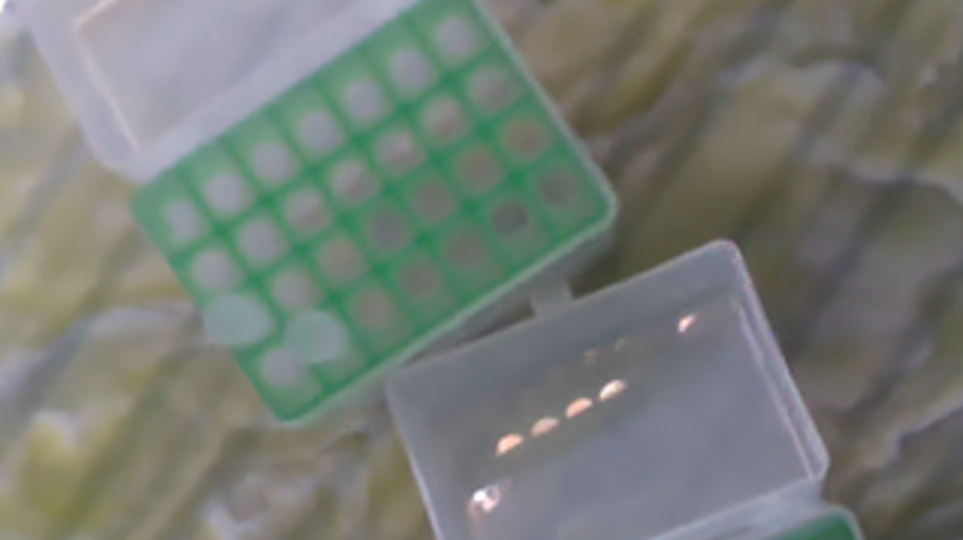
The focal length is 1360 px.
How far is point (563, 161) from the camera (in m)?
0.41
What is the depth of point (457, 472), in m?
0.54
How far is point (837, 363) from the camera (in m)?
0.54
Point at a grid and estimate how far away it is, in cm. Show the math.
Position in the image: (354, 218)
Edge pixels: (205, 320), (539, 98)
Apparent size = √((539 − 205)² + (320 − 98)²) = 401 px
True size ≈ 12.0 cm
Depth = focal length × true size ÷ apparent size = 1360 × 12.0 ÷ 401 = 40.7 cm
